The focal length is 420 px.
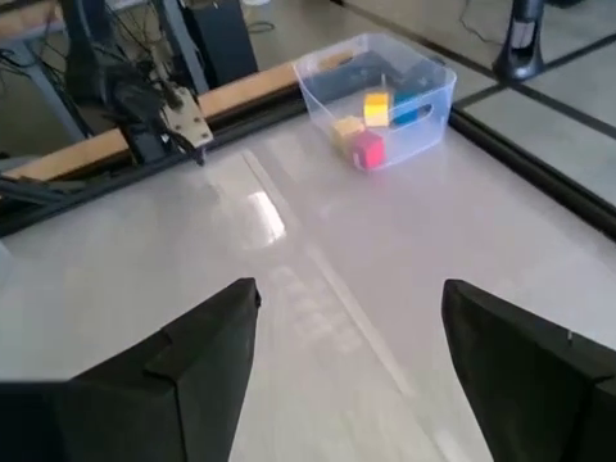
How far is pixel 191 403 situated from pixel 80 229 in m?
0.56

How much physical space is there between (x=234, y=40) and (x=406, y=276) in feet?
7.12

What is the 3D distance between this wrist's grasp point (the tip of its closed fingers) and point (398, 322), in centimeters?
26.7

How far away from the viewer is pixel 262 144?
597 millimetres

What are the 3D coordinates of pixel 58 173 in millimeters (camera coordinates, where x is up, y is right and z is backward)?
(87, -380, -626)

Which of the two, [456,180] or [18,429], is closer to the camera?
[18,429]

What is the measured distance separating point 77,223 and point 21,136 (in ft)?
6.64

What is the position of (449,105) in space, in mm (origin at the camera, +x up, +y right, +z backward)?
(146, 166, -482)

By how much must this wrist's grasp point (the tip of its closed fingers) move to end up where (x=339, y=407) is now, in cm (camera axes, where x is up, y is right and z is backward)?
(-11.8, 1.4, -21.0)

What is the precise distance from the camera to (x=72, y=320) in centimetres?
43.5

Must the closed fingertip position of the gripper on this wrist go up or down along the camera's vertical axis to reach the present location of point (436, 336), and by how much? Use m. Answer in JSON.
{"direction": "down", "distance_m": 0.070}

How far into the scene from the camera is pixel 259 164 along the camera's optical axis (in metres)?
0.56

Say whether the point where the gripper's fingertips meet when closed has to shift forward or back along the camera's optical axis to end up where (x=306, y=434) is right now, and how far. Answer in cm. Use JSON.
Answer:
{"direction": "forward", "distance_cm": 20.1}

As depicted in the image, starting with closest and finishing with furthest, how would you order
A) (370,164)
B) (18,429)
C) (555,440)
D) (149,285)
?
(18,429), (555,440), (149,285), (370,164)

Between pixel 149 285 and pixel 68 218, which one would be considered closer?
pixel 149 285

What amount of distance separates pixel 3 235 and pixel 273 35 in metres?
2.97

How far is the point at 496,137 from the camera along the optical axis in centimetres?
47.9

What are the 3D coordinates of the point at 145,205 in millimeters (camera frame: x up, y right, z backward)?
(33, -216, -550)

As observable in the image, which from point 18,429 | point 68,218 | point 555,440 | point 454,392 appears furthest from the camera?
point 68,218

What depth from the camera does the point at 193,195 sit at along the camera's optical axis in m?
0.55

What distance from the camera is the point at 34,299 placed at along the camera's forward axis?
46.8cm

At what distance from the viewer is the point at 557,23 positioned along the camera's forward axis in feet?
7.92

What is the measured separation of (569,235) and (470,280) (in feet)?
0.35

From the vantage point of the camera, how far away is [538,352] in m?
0.07

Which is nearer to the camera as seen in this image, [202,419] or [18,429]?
[18,429]

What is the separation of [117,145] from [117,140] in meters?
0.02

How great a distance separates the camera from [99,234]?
528mm
